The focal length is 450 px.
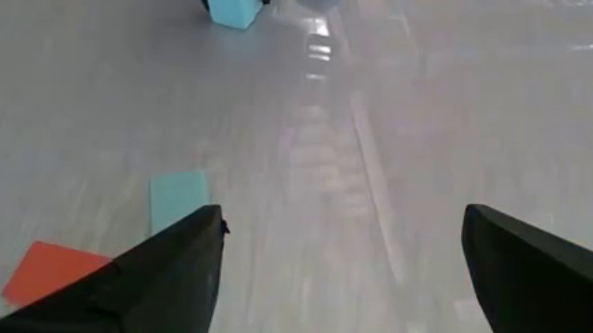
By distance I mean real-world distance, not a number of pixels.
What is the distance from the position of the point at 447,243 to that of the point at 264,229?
9.7 centimetres

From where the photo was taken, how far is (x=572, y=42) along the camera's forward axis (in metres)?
0.322

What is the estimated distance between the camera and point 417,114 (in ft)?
0.937

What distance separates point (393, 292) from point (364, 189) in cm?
6.0

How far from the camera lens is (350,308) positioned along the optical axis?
8.60 inches

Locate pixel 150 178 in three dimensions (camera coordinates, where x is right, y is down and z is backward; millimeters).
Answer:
(-85, 7, -262)

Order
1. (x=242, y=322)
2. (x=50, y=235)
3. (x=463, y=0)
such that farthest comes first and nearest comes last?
1. (x=463, y=0)
2. (x=50, y=235)
3. (x=242, y=322)

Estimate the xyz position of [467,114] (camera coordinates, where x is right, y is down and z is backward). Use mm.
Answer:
(109, -33, -285)

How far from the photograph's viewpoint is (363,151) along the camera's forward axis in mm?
270

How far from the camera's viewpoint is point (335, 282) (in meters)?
0.225

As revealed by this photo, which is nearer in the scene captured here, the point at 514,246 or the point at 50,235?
the point at 514,246

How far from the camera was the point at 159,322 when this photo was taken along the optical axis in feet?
0.230

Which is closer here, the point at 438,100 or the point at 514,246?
the point at 514,246

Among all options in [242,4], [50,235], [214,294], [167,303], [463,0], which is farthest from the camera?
[463,0]

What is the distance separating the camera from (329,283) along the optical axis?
0.225 m

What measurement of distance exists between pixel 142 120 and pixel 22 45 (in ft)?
0.424

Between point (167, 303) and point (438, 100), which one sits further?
point (438, 100)

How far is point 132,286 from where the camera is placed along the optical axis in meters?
0.066

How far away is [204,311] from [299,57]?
0.250m

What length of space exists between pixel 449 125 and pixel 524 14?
13.5cm

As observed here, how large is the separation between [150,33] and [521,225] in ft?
1.015

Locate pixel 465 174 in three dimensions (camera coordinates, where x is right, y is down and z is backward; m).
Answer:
(0.098, 0.004, -0.260)

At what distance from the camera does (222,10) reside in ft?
1.074
